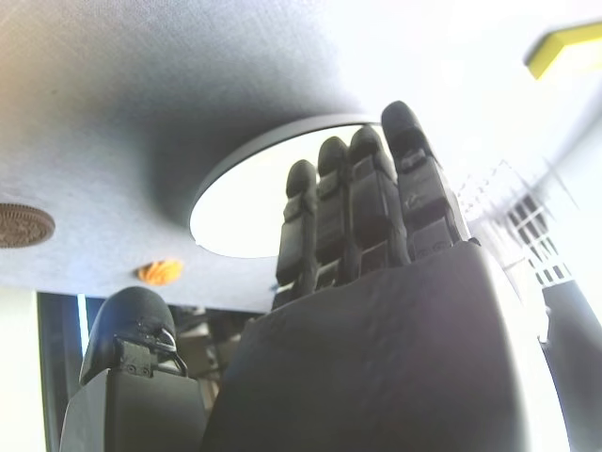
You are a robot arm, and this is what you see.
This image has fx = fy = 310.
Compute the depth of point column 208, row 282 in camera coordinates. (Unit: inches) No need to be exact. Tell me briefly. 17 inches or so.
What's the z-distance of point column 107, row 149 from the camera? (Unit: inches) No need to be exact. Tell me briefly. 7 inches or so.
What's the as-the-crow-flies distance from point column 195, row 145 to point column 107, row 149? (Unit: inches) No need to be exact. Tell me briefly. About 2 inches.
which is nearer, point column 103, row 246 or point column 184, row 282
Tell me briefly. Point column 103, row 246 sits closer.
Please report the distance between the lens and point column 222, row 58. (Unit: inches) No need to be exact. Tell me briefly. 6 inches, roughly.
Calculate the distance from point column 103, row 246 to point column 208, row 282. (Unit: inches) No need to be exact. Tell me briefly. Somewhere around 7 inches.
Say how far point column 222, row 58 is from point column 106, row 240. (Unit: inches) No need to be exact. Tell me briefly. It's about 7 inches.
